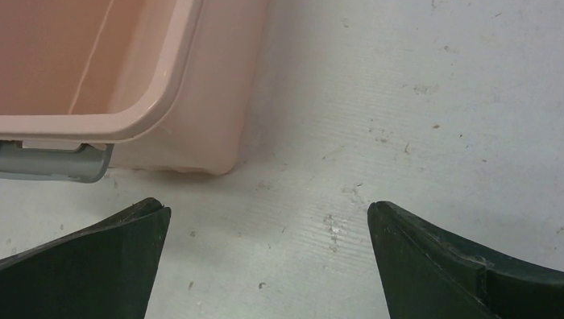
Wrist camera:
### The surface at (137, 196) and the pale handle at (43, 161): which one is nearer to the camera?
the pale handle at (43, 161)

### Estimate the true distance between the surface at (275, 141) and the pale handle at (43, 161). No need to be exact.
17 centimetres

### please estimate depth for the surface at (295, 174)
No need to be exact.
29 centimetres

### Say how far the surface at (407, 246) is from the surface at (378, 17). No need to be exact.
27 centimetres

